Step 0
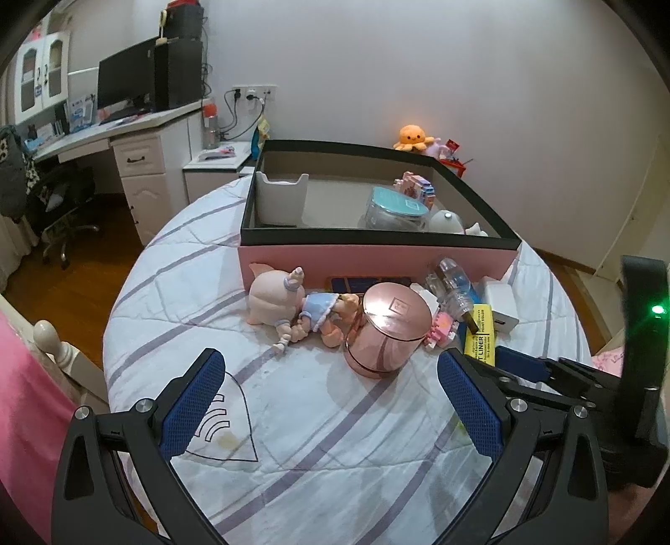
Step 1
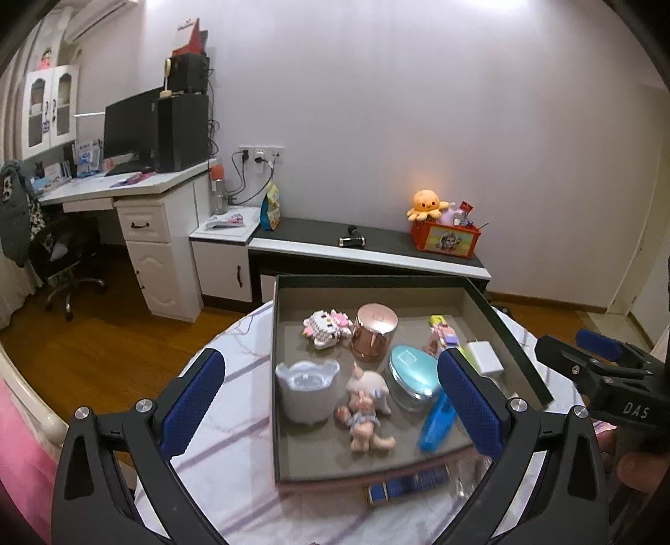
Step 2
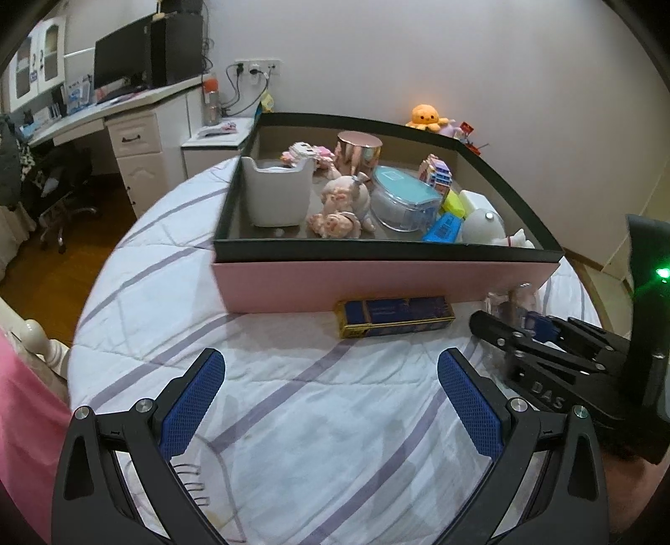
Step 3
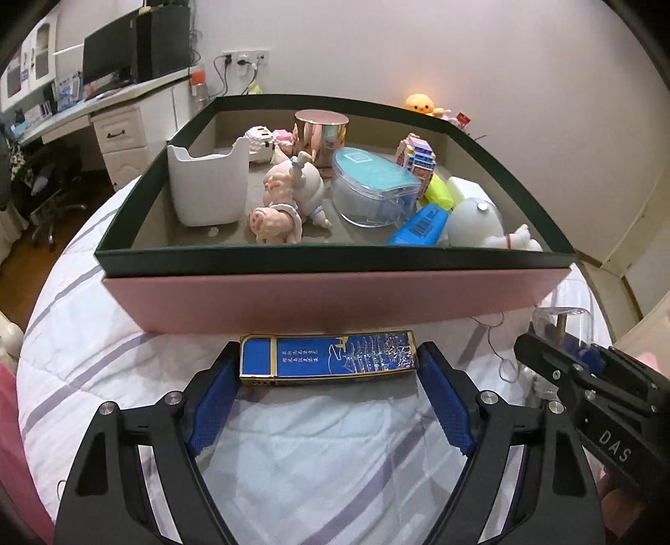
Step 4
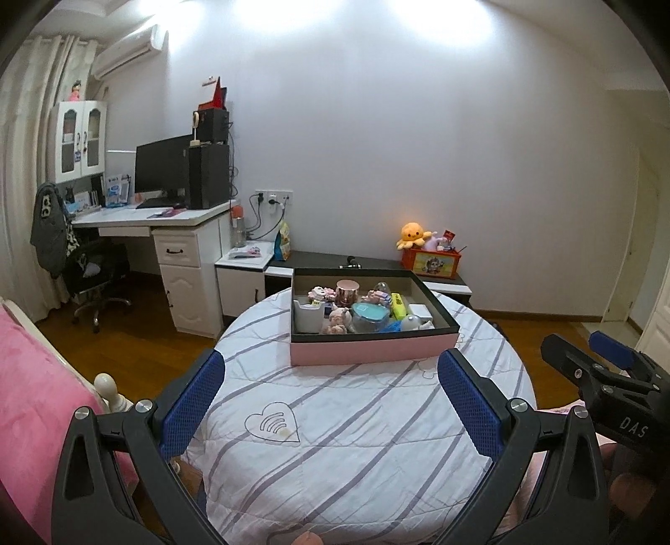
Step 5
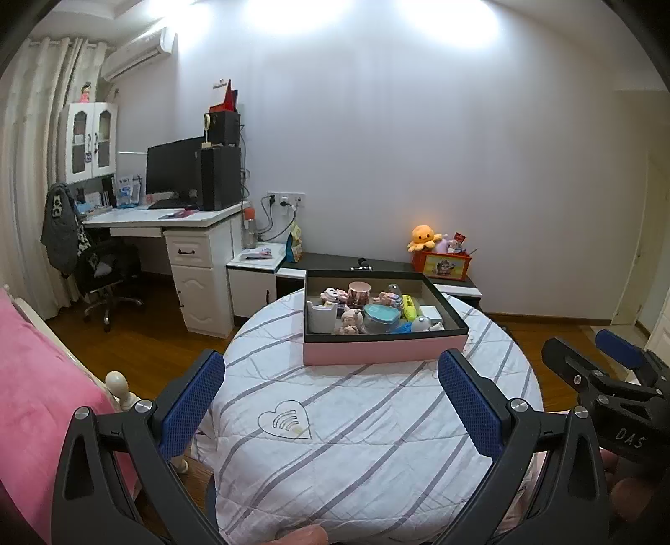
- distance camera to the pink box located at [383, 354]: 39.0 cm
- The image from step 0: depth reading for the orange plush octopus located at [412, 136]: 110.5 cm
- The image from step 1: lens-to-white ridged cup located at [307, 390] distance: 19.6 cm
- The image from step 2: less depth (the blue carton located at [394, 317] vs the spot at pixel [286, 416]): The spot at pixel [286, 416]
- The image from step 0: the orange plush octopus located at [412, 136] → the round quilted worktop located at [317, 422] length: 131.0 cm
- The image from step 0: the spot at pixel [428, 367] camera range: 17.4 cm
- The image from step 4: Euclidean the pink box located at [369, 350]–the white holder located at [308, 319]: 11.8 cm
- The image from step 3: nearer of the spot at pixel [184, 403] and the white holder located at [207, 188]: The spot at pixel [184, 403]
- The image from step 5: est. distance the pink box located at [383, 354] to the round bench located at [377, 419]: 11.7 cm
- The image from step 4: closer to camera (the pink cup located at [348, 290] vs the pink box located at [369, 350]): The pink box
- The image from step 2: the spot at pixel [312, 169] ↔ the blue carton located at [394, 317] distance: 12.2 cm
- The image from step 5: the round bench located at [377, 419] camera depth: 29.4 cm
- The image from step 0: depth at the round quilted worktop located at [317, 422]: 13.7 cm
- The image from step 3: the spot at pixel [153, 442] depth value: 4.7 cm
